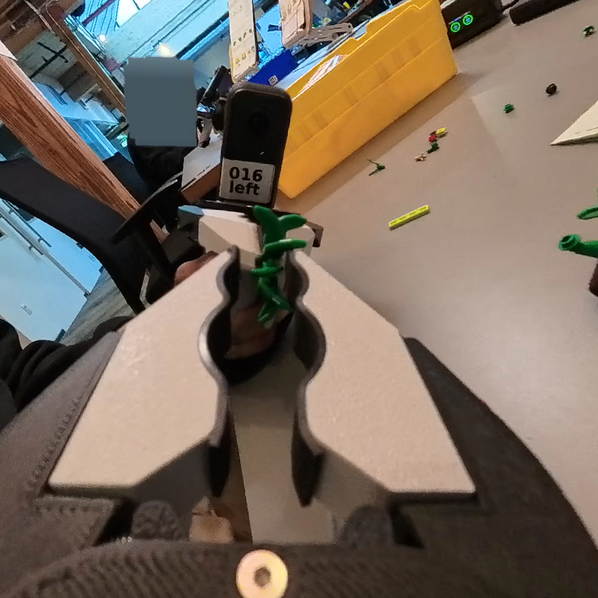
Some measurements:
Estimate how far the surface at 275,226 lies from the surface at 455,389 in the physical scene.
about 89 millimeters
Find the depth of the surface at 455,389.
about 84 millimeters
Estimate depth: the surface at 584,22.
about 428 millimeters
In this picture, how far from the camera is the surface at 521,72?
about 425 millimeters
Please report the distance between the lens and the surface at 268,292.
about 156 millimeters
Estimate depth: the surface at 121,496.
about 61 millimeters
